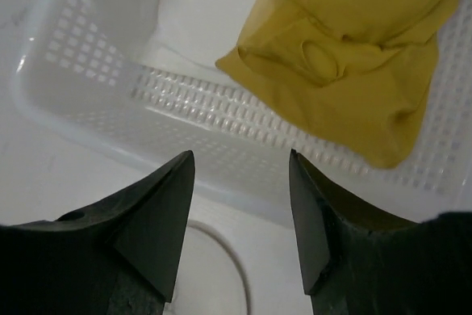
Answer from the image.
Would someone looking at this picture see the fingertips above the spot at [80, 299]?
Yes
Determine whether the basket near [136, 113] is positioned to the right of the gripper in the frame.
No
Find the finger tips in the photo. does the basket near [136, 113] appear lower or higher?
Higher
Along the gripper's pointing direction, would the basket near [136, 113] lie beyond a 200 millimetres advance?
No
